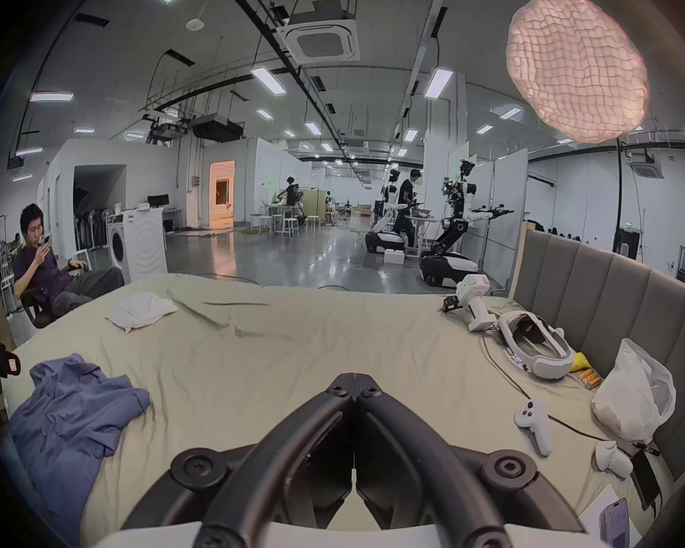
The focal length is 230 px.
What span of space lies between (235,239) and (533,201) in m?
9.15

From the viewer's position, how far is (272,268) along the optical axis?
2856 mm

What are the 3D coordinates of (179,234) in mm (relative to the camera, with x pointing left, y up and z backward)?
(4782, 1150, -5453)

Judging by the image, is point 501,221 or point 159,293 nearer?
point 159,293

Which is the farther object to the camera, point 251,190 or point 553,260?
point 251,190

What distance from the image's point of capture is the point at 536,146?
481.0cm

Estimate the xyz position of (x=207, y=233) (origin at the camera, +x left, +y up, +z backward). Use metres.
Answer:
(3.675, 1.089, -5.401)

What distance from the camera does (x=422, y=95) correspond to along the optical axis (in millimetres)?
4642

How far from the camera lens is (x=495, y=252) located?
2.66 metres

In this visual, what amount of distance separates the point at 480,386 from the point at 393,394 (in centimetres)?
21.0

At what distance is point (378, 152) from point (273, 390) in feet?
24.50

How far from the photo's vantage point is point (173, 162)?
5.38 metres

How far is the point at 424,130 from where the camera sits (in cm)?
558.3

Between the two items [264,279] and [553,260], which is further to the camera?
[264,279]

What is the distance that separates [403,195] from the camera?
373.4 cm

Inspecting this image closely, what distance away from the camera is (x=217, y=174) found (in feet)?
20.88

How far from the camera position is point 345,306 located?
81.5 centimetres

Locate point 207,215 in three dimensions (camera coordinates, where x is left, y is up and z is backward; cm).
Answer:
(451.1, 191.9, -651.4)

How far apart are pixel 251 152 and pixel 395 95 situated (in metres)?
4.65

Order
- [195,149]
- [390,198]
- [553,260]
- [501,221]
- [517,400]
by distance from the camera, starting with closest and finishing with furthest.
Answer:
[517,400] < [553,260] < [501,221] < [390,198] < [195,149]

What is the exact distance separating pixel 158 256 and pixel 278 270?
1554 mm

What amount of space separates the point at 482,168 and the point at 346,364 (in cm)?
389.5

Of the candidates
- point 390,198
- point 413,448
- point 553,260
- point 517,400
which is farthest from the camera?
point 390,198
